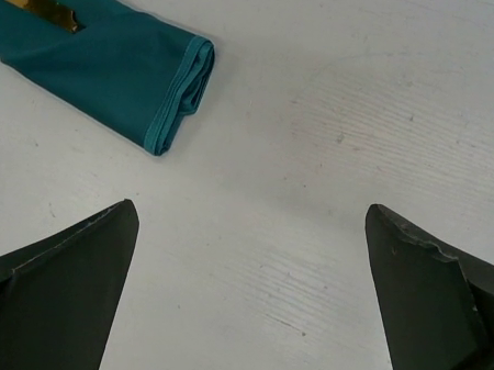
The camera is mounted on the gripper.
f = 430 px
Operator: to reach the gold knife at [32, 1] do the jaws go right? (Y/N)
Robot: N
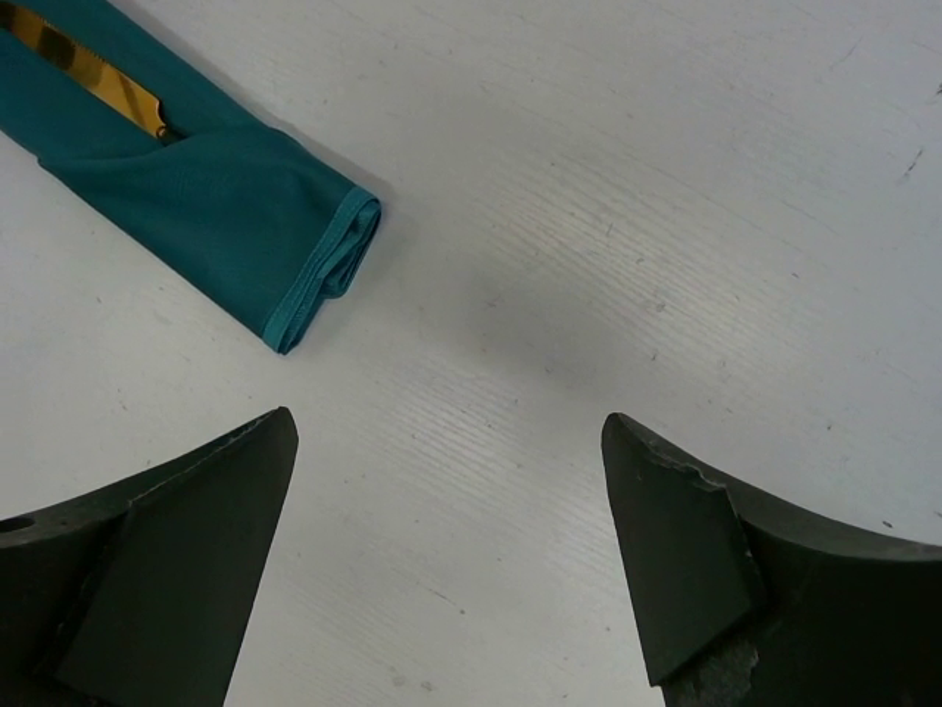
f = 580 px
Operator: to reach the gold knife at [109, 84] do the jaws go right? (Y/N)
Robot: N
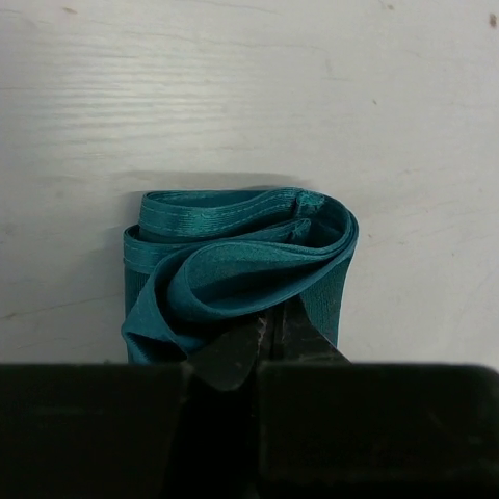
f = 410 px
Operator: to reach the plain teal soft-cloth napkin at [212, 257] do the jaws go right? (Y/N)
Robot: N
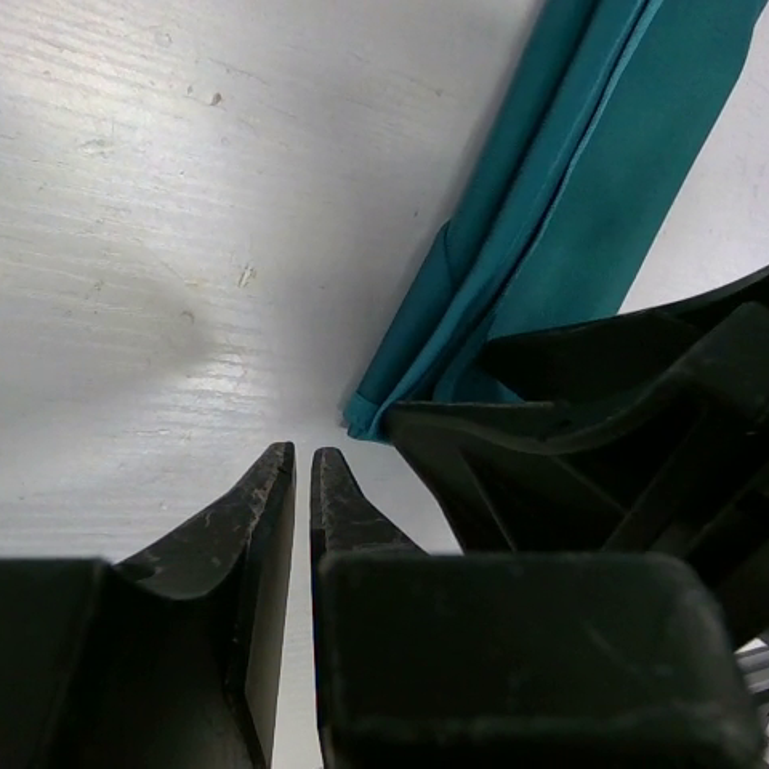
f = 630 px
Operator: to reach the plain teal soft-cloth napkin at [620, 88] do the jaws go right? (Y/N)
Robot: Y
